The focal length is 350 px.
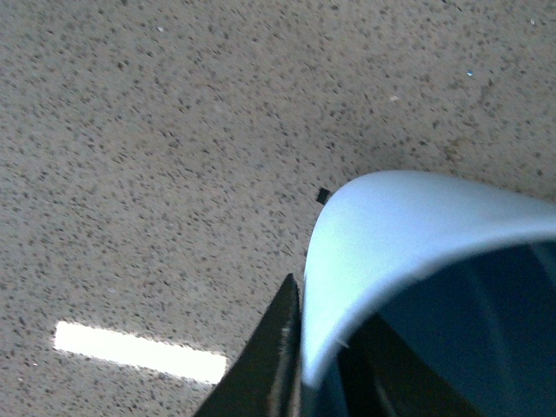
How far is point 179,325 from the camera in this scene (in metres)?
0.180

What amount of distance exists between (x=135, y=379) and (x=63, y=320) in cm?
5.0

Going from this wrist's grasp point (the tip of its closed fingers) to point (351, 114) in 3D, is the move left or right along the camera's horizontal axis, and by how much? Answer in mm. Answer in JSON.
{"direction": "right", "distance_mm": 27}

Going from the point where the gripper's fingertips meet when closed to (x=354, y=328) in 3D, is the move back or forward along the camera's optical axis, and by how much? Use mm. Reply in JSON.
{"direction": "back", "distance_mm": 25}

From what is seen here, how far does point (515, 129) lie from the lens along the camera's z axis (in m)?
0.163

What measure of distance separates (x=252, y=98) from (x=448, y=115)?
3.76 inches

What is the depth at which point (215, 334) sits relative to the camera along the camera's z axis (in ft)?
0.586

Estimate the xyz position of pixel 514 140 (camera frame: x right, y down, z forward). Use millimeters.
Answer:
(112, -35, 163)

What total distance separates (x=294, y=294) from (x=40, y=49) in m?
0.192

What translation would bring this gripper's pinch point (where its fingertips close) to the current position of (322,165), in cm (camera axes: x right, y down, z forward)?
(1.3, -4.5, 6.9)

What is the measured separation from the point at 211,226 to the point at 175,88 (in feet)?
0.239

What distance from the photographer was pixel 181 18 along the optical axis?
0.174 m

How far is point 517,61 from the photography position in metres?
0.162

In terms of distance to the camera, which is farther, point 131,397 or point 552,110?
point 131,397

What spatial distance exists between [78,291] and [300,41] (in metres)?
0.174

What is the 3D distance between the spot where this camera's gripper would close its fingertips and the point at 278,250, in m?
0.073

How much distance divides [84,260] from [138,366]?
6.3cm

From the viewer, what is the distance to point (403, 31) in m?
0.166

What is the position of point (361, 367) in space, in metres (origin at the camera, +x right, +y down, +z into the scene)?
(0.018, 0.032, 0.072)

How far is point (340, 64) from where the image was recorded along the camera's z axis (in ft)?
0.553

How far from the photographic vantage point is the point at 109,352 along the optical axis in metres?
0.184

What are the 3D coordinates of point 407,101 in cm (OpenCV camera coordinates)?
(6.2, -5.4, 16.6)

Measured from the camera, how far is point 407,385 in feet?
0.200
